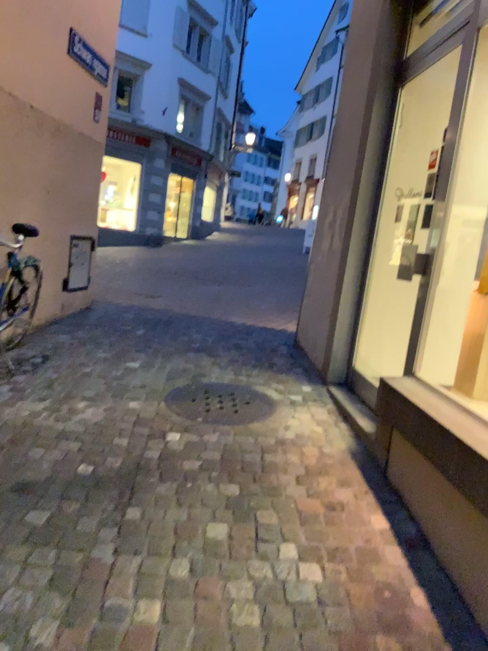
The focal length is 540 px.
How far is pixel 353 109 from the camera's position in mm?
3896

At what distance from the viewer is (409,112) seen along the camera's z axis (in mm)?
3820

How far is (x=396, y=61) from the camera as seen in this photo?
3736mm

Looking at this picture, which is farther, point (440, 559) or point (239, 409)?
point (239, 409)

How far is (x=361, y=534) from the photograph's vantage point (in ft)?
7.29

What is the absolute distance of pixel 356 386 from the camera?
3887 mm

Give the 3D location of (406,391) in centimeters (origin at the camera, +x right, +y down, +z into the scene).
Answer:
(78, 35, 259)

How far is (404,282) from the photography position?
386cm

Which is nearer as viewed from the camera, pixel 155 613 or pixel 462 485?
pixel 155 613

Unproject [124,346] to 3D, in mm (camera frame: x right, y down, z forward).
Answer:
(-977, 227, 4480)

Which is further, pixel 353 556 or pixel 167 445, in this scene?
pixel 167 445

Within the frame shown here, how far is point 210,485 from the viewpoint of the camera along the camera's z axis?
2.51 m

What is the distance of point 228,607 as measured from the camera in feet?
5.78

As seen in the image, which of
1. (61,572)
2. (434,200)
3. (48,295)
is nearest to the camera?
(61,572)

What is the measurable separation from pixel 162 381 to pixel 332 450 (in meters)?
1.34

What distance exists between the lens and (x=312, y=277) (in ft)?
15.3

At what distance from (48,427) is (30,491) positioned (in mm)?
633

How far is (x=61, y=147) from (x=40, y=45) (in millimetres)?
844

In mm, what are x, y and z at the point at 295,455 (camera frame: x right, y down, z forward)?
(275, 727, 2887)

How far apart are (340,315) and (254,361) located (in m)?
0.90

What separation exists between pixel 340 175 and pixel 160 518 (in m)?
2.98

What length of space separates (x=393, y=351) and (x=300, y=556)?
228 centimetres

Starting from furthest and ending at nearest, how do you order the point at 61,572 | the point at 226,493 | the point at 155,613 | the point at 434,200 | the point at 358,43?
the point at 358,43 → the point at 434,200 → the point at 226,493 → the point at 61,572 → the point at 155,613
